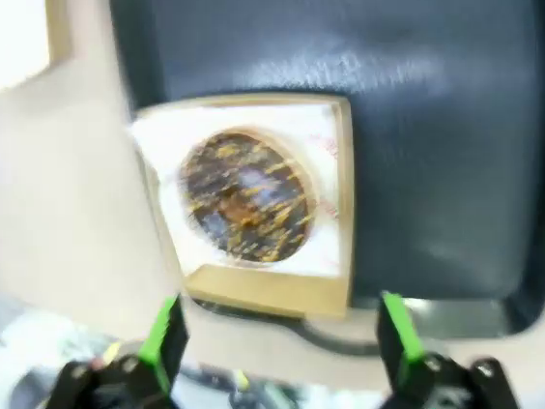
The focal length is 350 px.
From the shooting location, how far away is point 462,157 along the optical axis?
0.196 metres

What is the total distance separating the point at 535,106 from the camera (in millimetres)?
167

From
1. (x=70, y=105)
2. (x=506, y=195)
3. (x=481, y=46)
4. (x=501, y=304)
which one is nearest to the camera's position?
(x=481, y=46)

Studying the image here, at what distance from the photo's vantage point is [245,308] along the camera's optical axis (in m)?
0.266

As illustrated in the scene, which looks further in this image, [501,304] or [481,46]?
[501,304]

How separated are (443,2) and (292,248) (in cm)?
18.0

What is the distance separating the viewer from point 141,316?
0.377 m

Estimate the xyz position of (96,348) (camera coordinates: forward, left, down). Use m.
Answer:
(0.729, 0.431, 0.350)

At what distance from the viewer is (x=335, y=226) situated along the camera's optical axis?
0.210 m

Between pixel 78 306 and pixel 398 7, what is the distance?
0.498 metres

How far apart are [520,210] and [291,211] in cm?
15.6

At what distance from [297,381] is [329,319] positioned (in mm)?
116

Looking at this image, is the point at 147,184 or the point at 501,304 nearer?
the point at 501,304

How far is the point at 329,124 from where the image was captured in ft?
0.618

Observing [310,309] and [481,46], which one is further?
[310,309]

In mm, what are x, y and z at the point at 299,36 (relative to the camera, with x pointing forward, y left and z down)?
(196, -16, -102)

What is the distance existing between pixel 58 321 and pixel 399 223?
0.823 meters

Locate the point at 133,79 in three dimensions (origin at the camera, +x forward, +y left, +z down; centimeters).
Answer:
(22.0, 9.6, -8.7)

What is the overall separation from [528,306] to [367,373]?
0.163 meters

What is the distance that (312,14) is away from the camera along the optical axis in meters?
0.188

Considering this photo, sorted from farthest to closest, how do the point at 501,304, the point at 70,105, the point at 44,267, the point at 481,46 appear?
the point at 44,267, the point at 70,105, the point at 501,304, the point at 481,46

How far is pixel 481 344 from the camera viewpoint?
0.245 meters

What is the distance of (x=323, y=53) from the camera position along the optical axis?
0.196m
